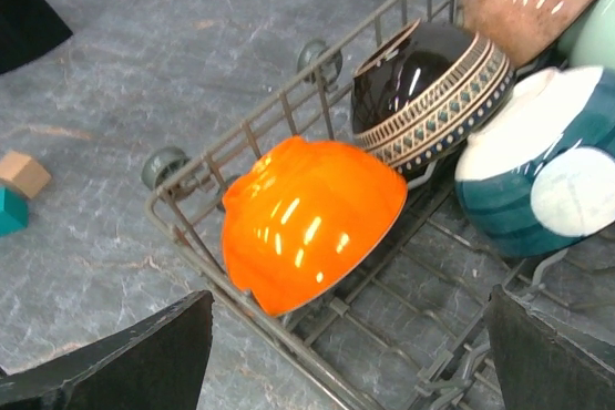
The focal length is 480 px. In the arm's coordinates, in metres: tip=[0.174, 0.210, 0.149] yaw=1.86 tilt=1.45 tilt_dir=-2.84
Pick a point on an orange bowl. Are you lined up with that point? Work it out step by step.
Orange bowl: at (313, 206)
Where the gripper would land, going straight down: (382, 408)
Offset right in the picture ≈ -0.024 m
Offset up in the picture ≈ 0.073 m
Picture right, in the arm's axes = (cos(yaw), sin(yaw)) = (cos(1.86), sin(1.86)) = (-0.285, 0.958)
Picture up, in the arm's axes = (-sin(yaw), cos(yaw)) = (-0.958, -0.285)
Move = offset right * picture right + offset up * picture up = -0.024 * (-0.285, 0.958) + 0.073 * (-0.958, -0.285) = (-0.063, -0.044) m
New position = tip + move = (0.174, 0.210) + (-0.063, -0.044) = (0.111, 0.166) m
Distance to move = sqrt((-0.063)^2 + (-0.044)^2) = 0.077 m
Lined up (within 0.02 m)? 0.077 >= 0.02, so no
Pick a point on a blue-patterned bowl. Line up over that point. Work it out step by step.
Blue-patterned bowl: at (570, 155)
Where the gripper would land, going straight down: (382, 408)
Offset right in the picture ≈ 0.096 m
Offset up in the picture ≈ 0.084 m
Picture right, in the arm's axes = (cos(yaw), sin(yaw)) = (cos(1.86), sin(1.86)) = (-0.285, 0.958)
Picture up, in the arm's axes = (-sin(yaw), cos(yaw)) = (-0.958, -0.285)
Move = offset right * picture right + offset up * picture up = 0.096 * (-0.285, 0.958) + 0.084 * (-0.958, -0.285) = (-0.108, 0.068) m
New position = tip + move = (0.174, 0.210) + (-0.108, 0.068) = (0.066, 0.278) m
Distance to move = sqrt((-0.108)^2 + 0.068^2) = 0.128 m
Already lined up (within 0.02 m)? 0.128 >= 0.02, so no
